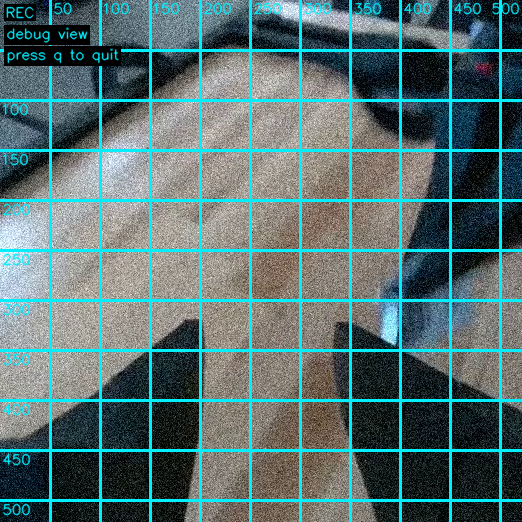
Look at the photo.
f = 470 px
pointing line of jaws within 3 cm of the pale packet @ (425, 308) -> No
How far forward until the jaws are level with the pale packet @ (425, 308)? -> 7.7 cm forward.
